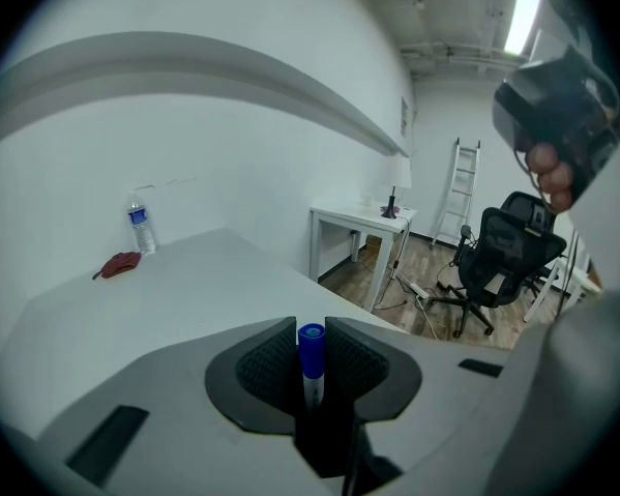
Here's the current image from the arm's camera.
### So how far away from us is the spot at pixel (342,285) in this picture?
Approximately 129.1 centimetres.

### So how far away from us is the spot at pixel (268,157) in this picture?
Approximately 59.7 centimetres.

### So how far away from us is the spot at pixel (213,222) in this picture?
Approximately 53.5 centimetres.

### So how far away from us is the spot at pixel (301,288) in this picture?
Approximately 32.6 centimetres.

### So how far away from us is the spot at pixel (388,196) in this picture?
Approximately 195.1 centimetres.

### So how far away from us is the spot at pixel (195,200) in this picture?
Approximately 45.5 centimetres.

